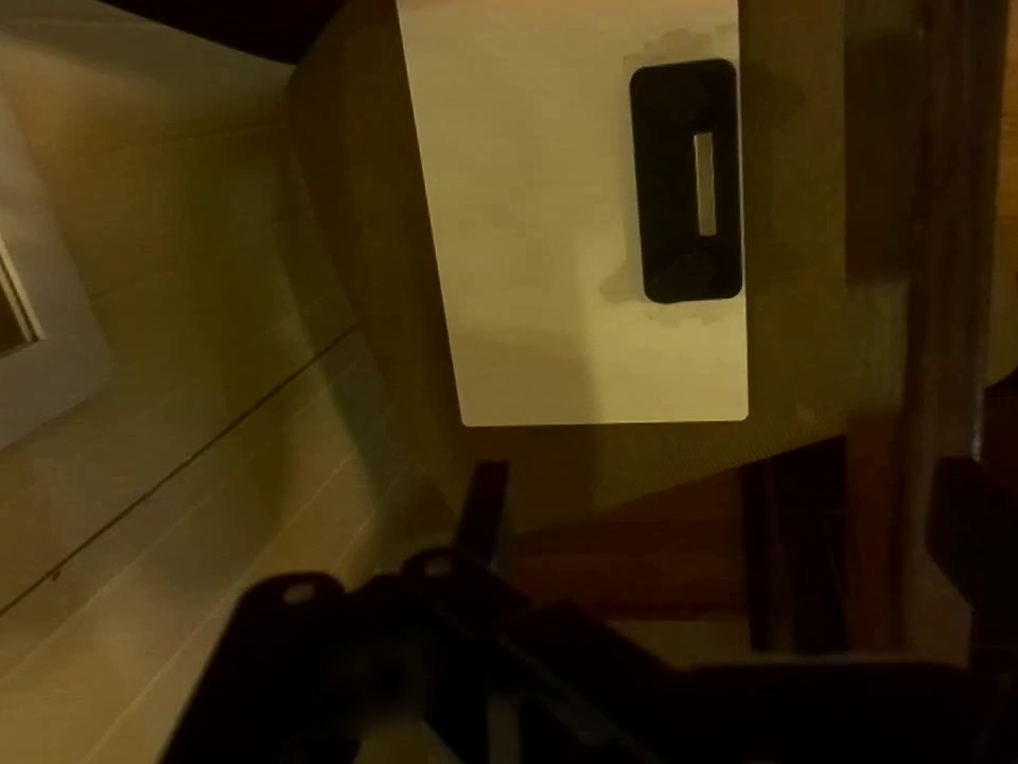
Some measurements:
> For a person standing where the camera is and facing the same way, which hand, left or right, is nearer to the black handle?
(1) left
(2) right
2
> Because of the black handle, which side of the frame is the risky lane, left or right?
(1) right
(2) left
1
